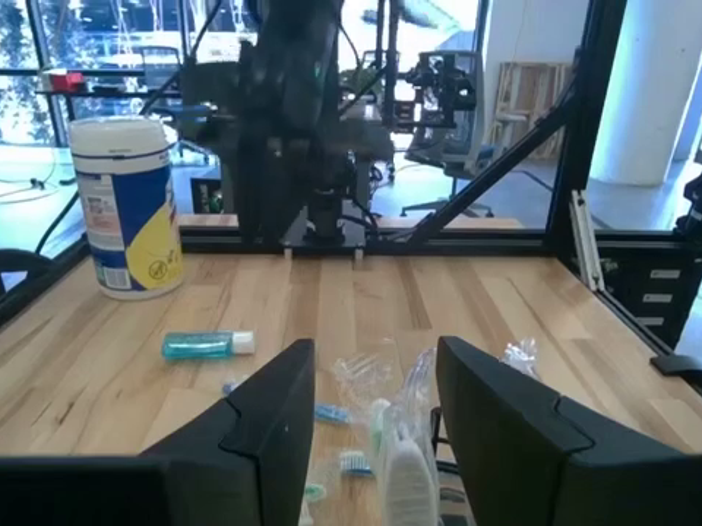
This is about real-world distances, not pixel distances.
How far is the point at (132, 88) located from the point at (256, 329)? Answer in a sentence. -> The segment joining the point at (132, 88) and the point at (256, 329) has a length of 4.34 metres.
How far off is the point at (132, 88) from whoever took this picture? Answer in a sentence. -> From the lens, the point at (132, 88) is about 4.12 metres away.
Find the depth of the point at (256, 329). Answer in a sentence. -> In this image, the depth of the point at (256, 329) is roughly 0.53 metres.
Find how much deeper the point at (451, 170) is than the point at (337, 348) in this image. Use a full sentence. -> The distance from the camera to the point at (451, 170) minus the distance to the point at (337, 348) comes out to 2.57 metres.
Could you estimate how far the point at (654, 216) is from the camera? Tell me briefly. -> The depth at the point at (654, 216) is 3.57 metres.
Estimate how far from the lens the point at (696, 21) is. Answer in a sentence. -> The camera is separated from the point at (696, 21) by 3.65 metres.
